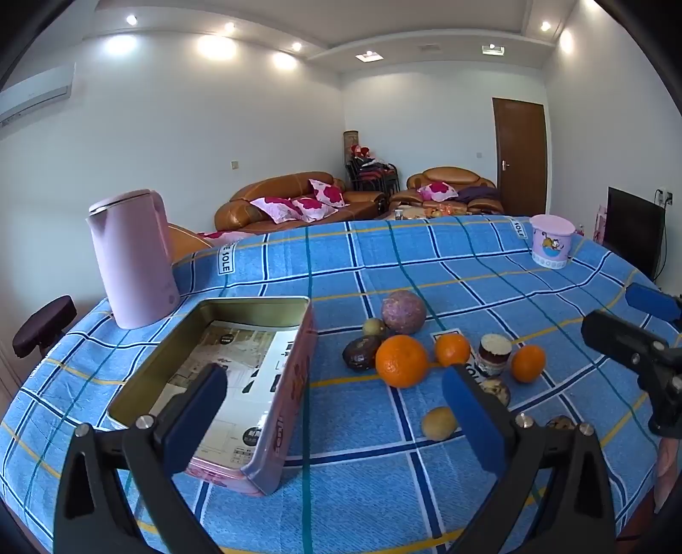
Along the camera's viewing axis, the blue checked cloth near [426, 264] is forty-four centimetres out.
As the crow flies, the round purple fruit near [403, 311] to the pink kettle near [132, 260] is thirty-nine centimetres.
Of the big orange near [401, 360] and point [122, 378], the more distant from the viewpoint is point [122, 378].
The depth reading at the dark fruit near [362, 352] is twenty-three centimetres.
